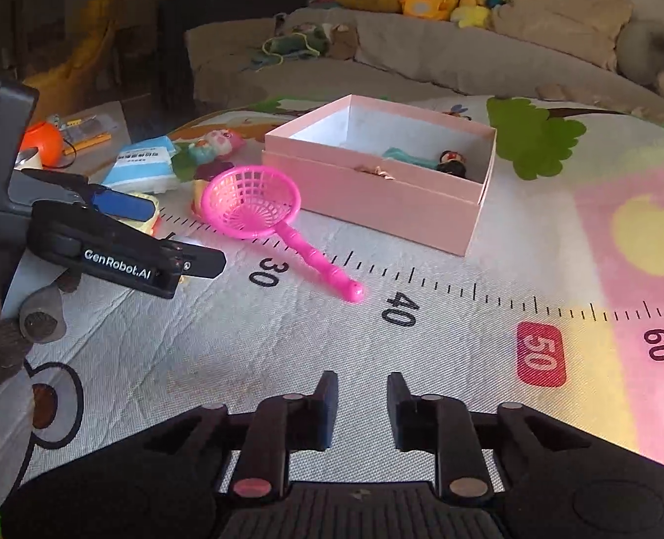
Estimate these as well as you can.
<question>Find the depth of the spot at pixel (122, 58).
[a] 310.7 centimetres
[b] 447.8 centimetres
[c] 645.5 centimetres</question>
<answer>a</answer>
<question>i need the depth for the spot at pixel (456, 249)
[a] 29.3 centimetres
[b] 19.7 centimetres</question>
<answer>a</answer>
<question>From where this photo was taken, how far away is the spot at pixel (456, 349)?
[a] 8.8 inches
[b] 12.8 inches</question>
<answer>a</answer>
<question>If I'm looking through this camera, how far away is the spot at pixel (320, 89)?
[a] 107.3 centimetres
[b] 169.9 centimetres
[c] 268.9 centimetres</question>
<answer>a</answer>
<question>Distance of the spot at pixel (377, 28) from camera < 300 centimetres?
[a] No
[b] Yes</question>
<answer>b</answer>
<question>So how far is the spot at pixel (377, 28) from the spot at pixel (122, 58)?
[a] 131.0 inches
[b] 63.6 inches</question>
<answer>a</answer>
